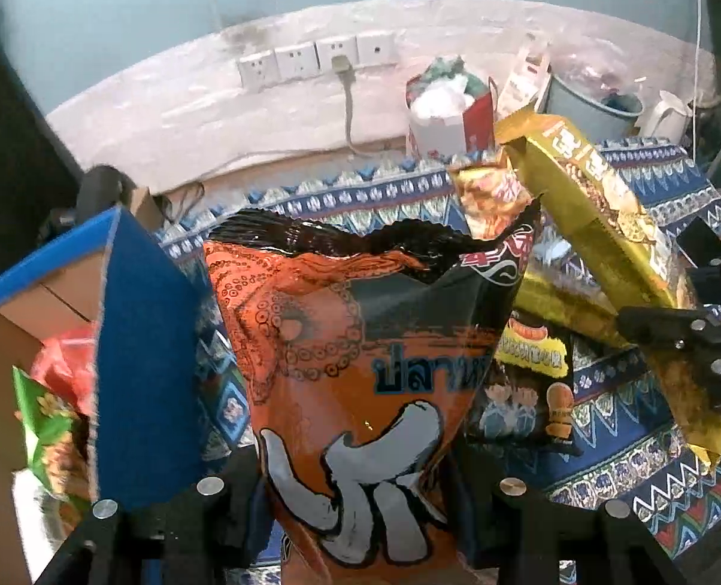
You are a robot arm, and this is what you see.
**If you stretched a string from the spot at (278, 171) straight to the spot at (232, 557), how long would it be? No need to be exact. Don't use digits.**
Ninety-four centimetres

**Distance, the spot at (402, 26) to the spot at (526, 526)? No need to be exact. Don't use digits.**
Eighty-four centimetres

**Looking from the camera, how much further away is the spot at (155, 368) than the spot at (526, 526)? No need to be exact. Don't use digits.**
Fourteen centimetres

